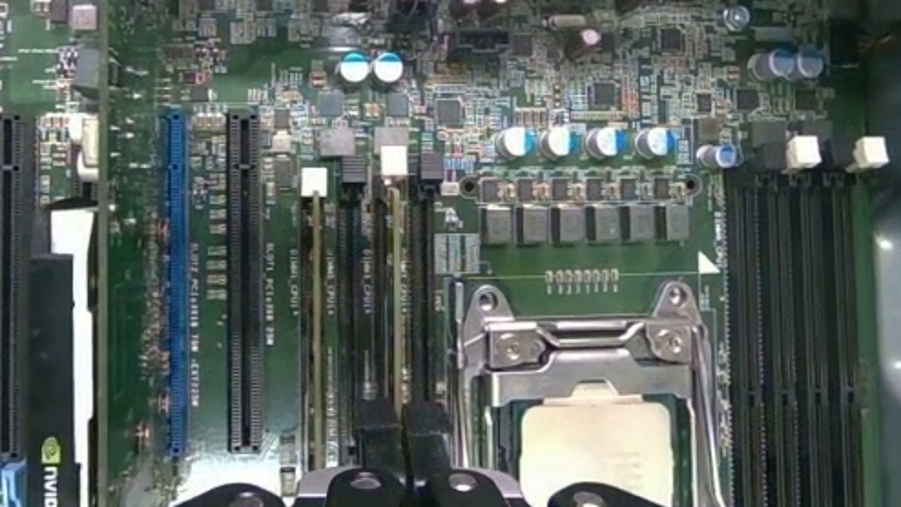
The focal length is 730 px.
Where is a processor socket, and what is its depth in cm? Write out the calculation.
Position in the image: (593, 409)
Edge pixels: (456, 407), (713, 404)
Span in the image = sqrt((713 - 456)^2 + (407 - 404)^2) = 257 px
Physical span: about 7.3 cm
Distance = focal length * physical span / span in the image = 730 * 7.3 / 257 = 20.7 cm
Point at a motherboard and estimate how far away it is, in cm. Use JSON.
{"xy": [593, 73], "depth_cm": 21.0}
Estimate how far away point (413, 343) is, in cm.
20.0
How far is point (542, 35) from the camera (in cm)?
21.0
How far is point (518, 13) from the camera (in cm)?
21.0
